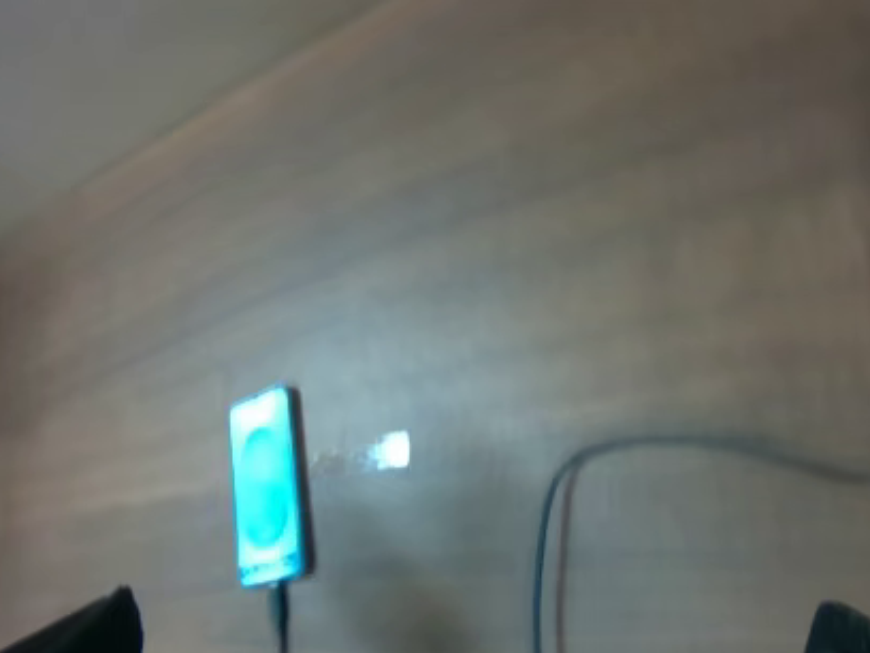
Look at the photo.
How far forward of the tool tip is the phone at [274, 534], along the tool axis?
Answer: 34.4 centimetres
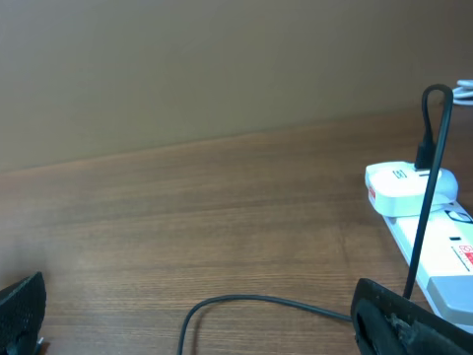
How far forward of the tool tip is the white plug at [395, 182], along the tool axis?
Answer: 19.6 centimetres
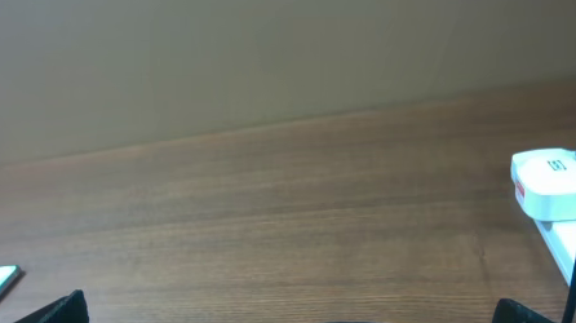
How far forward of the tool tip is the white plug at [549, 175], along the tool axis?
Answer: 19.6 centimetres
